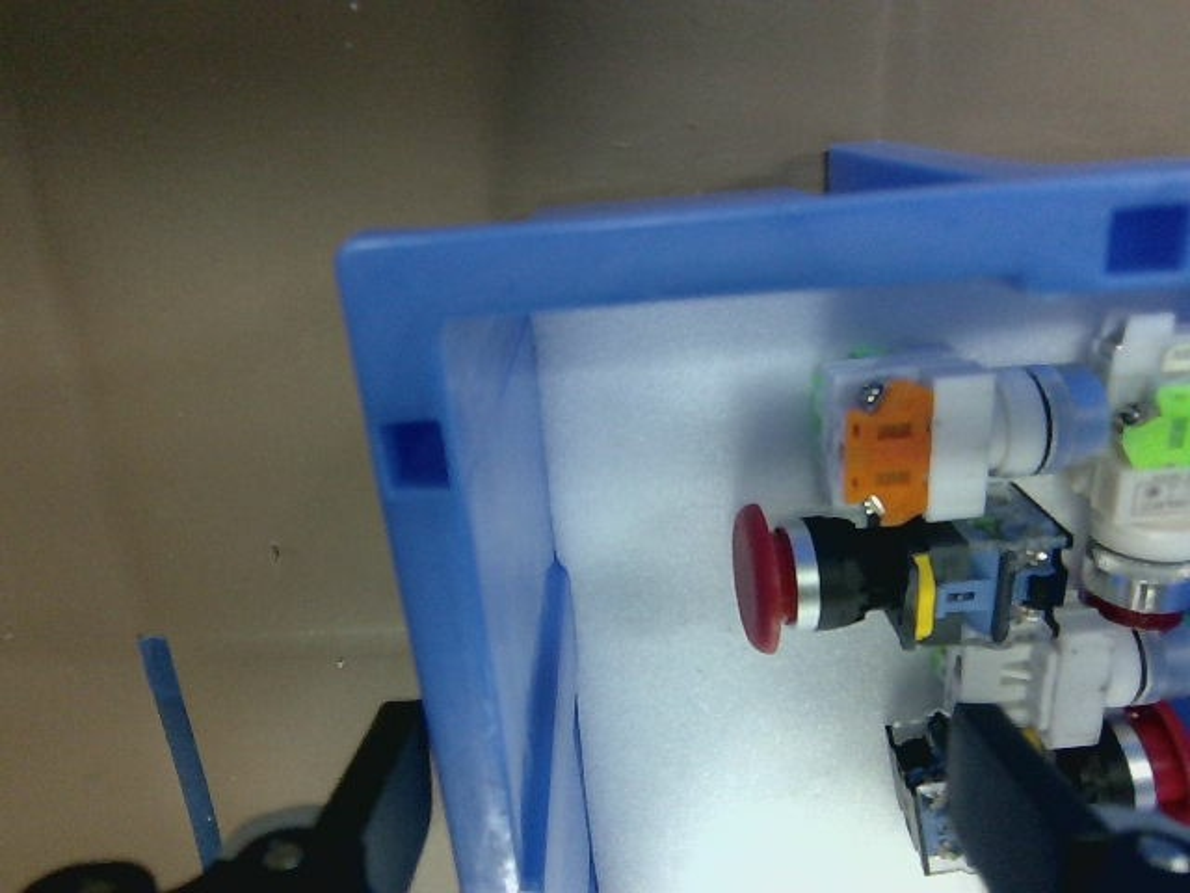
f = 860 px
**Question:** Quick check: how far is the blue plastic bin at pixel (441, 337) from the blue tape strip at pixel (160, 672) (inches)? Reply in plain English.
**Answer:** Between the blue plastic bin at pixel (441, 337) and the blue tape strip at pixel (160, 672), the distance is 9.5 inches.

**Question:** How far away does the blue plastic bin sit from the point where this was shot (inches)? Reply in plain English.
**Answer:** The blue plastic bin has a depth from the camera of 4.4 inches.

